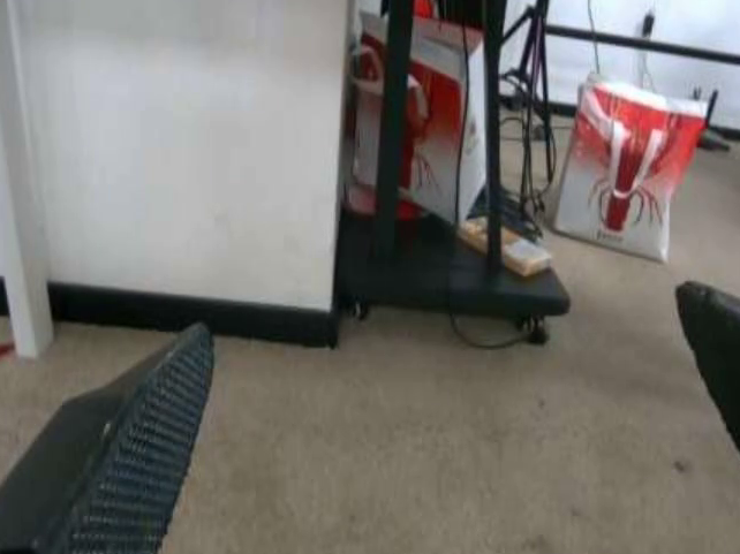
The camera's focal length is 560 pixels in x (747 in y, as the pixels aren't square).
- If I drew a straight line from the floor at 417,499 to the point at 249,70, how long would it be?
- 19.3 inches
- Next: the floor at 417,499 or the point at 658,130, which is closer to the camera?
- the floor at 417,499
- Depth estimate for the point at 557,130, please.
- 102.4 inches
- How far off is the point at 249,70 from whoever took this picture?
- 31.2 inches
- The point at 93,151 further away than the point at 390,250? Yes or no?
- no
